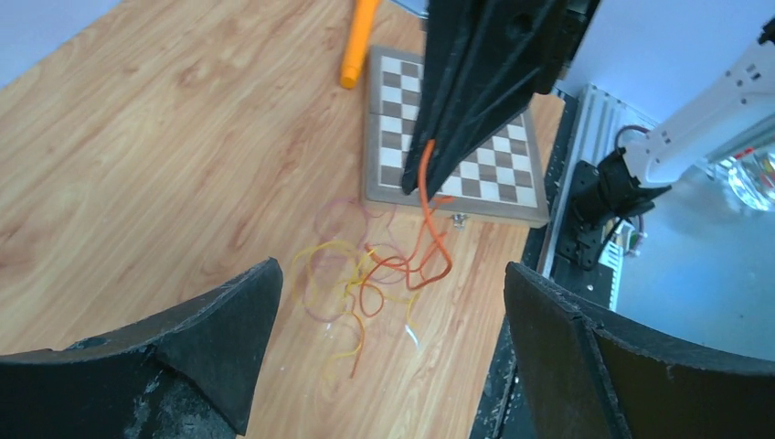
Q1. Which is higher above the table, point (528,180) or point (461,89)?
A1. Point (461,89)

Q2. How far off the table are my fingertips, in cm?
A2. 35.4 centimetres

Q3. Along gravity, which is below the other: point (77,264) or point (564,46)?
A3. Point (77,264)

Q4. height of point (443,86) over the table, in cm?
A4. 37.9 centimetres

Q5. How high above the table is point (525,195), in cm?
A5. 2.2 centimetres

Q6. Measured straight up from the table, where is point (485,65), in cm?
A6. 39.3 centimetres

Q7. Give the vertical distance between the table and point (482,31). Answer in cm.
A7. 40.0 centimetres

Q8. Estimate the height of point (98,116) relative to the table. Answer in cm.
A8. 0.0 centimetres

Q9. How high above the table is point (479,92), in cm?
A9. 38.5 centimetres

